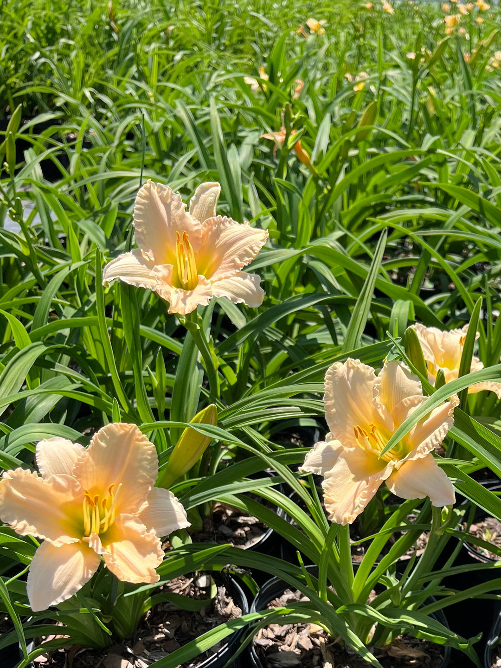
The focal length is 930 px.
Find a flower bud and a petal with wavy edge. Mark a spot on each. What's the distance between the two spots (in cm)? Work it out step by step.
Flower bud: pixel (188, 448), depth: about 66.9 cm
Petal with wavy edge: pixel (119, 465), depth: about 62.4 cm
Difference in the image plane: about 4.4 cm
Depth difference = 66.9 - 62.4 = 4.5 cm
Straight-line distance = sqrt(difference in the image plane^2 + depth difference^2) = sqrt(4.4^2 + 4.5^2) = 6.3 cm
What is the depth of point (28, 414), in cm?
81.3
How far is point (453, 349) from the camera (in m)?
0.773
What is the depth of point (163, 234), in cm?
73.1
